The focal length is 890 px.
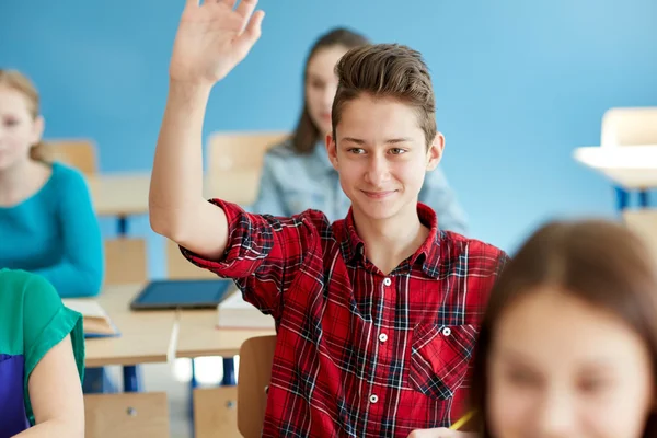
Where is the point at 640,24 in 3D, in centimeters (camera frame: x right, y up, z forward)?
(179, 112, 515)

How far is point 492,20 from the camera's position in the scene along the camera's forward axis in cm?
514

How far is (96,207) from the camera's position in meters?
3.76

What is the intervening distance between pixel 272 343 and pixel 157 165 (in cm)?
59

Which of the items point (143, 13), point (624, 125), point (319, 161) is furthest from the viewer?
point (143, 13)

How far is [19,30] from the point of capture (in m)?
5.22

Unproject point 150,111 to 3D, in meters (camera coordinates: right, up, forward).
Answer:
(-1.05, 0.64, 5.29)

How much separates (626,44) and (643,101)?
13.5 inches

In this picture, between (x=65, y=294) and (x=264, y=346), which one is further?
(x=65, y=294)

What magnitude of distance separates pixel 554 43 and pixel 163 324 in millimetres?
3550

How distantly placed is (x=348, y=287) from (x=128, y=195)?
8.25 ft

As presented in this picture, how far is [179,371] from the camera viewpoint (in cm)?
411

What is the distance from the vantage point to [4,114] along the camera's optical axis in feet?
8.61

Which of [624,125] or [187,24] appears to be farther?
[624,125]

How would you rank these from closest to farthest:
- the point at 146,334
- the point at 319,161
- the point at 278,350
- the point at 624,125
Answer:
1. the point at 278,350
2. the point at 146,334
3. the point at 319,161
4. the point at 624,125

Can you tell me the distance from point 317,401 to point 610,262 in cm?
105

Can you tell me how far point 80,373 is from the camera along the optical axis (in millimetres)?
1725

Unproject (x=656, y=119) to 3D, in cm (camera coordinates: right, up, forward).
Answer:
(155, 47, 423)

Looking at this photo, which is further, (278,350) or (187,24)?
(278,350)

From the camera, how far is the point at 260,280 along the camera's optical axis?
161 cm

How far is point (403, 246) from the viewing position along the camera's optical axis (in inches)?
65.7

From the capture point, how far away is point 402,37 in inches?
205

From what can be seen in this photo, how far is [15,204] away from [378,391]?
1.53 metres
